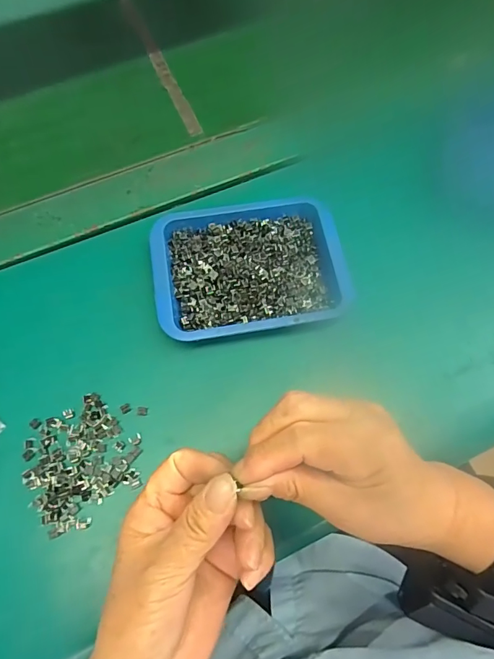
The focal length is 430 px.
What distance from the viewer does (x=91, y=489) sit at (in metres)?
0.307

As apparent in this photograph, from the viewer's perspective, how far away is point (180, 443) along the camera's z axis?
0.321 m

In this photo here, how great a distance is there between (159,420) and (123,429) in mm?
27

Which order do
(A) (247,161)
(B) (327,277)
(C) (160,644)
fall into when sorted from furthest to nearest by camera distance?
(A) (247,161)
(B) (327,277)
(C) (160,644)

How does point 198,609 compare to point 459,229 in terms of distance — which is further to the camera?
point 459,229

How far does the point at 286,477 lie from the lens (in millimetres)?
218

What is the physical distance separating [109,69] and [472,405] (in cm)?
49.5

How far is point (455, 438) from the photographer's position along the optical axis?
338 millimetres

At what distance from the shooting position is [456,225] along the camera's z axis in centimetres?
43.6

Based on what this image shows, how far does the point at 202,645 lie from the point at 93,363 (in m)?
0.220

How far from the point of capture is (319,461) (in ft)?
0.665

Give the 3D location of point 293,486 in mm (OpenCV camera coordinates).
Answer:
(23, 79, 217)

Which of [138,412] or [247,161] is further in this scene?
[247,161]

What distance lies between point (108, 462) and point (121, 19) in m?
0.490

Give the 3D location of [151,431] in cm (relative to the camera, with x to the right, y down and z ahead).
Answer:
(-7.2, 7.7, 32.6)

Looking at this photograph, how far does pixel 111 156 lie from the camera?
1.436 ft

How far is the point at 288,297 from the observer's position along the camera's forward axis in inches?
14.12

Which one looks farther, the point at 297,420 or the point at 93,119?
the point at 93,119

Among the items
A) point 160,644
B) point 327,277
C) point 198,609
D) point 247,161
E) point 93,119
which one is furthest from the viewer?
point 93,119

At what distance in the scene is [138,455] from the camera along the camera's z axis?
0.319 metres

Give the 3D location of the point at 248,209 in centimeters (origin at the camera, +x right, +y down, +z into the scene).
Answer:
(0.1, -10.7, 38.4)

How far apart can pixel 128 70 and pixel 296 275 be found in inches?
12.11

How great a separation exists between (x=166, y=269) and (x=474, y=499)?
268mm
